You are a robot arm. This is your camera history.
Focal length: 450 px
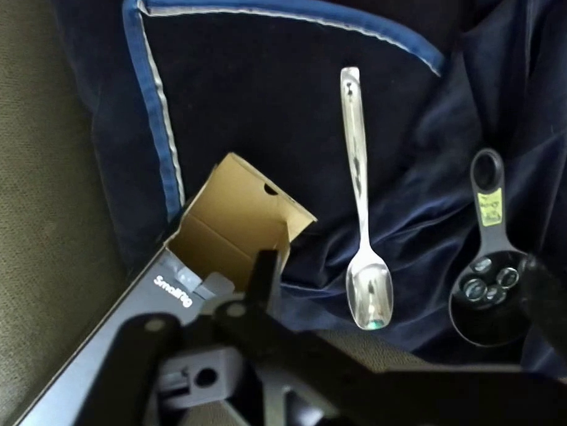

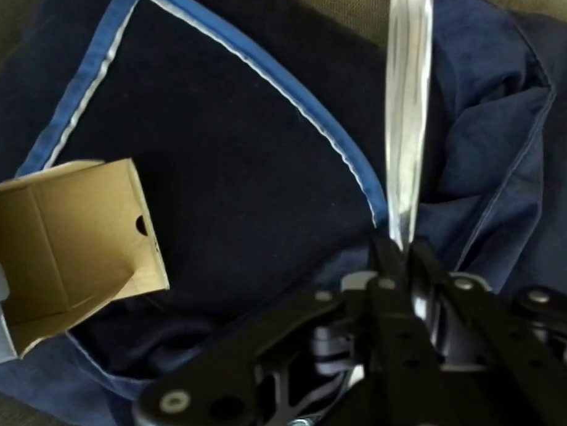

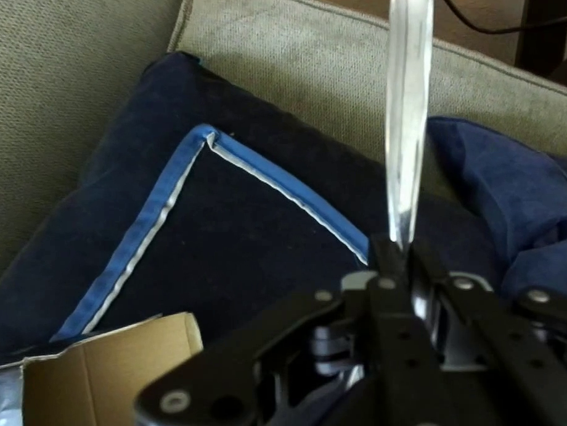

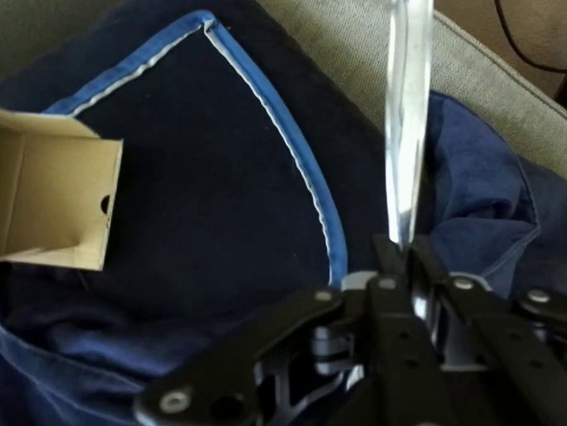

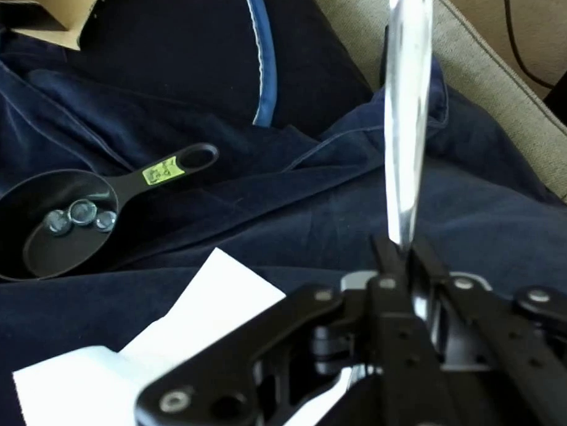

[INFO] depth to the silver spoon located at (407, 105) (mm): 154
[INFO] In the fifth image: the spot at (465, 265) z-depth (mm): 308
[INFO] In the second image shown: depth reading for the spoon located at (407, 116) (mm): 156
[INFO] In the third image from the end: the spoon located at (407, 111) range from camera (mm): 155
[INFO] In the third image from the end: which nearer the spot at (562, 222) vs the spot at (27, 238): spot at (562, 222)
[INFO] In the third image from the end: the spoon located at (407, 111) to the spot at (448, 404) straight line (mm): 107
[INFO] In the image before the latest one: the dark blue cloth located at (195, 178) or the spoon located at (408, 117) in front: spoon
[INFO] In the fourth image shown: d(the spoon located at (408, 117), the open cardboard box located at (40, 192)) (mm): 252
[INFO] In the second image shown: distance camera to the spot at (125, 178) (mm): 293
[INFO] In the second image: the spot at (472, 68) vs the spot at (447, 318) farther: spot at (472, 68)
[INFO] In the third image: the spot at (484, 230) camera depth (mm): 363
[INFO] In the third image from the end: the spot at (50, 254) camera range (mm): 335
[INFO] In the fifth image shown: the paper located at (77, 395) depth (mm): 268
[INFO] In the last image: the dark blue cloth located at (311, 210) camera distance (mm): 343
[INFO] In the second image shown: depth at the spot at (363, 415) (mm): 82
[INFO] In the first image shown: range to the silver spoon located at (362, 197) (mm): 351
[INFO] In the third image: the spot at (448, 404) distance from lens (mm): 73
